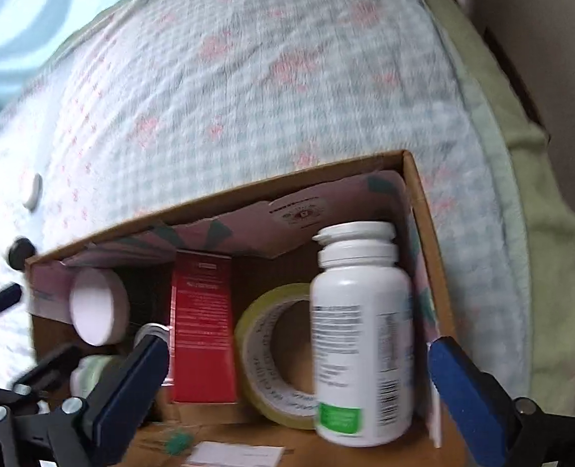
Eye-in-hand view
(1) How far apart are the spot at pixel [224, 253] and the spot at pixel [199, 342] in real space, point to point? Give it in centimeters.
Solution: Around 6.8cm.
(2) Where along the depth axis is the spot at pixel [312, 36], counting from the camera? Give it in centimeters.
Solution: Roughly 26.5cm from the viewpoint.
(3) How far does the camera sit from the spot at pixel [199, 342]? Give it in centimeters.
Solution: About 17.9cm.
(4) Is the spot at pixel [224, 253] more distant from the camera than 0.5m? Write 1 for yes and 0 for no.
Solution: 0
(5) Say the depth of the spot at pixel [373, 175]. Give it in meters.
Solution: Somewhere near 0.137m.
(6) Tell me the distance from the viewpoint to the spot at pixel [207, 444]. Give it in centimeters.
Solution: Depth: 18.0cm.
